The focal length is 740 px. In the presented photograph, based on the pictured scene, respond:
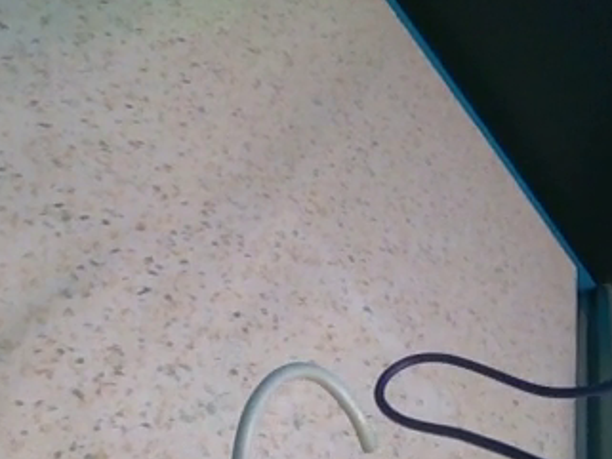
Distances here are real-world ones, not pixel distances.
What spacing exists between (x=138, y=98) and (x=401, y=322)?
0.145 metres

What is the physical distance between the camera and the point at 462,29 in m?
0.580

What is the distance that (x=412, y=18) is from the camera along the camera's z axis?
587 mm

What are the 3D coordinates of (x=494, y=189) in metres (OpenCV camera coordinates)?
(0.124, -0.026, 0.510)

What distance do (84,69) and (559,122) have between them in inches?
17.34

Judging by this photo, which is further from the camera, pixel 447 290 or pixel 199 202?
pixel 447 290

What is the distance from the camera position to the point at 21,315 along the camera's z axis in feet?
0.561

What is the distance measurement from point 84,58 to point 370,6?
298 millimetres

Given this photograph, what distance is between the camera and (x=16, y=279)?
17.5cm

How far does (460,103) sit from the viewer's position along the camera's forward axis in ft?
1.883

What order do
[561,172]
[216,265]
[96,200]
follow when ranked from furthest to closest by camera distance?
[561,172] → [216,265] → [96,200]

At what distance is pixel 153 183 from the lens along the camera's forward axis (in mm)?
233

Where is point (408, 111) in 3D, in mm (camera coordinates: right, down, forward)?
(60, -70, 454)

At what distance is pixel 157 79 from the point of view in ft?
0.867

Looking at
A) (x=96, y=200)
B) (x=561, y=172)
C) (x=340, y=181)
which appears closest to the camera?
(x=96, y=200)

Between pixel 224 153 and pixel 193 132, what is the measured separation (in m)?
0.015

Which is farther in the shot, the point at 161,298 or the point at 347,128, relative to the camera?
the point at 347,128

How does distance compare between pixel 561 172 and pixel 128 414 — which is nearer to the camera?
pixel 128 414

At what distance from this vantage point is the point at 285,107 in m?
0.331

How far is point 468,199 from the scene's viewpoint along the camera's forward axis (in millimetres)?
458

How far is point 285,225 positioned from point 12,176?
0.385 feet

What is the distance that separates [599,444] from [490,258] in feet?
0.403

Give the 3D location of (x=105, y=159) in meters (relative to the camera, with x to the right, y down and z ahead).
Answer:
(-0.061, -0.021, 0.222)
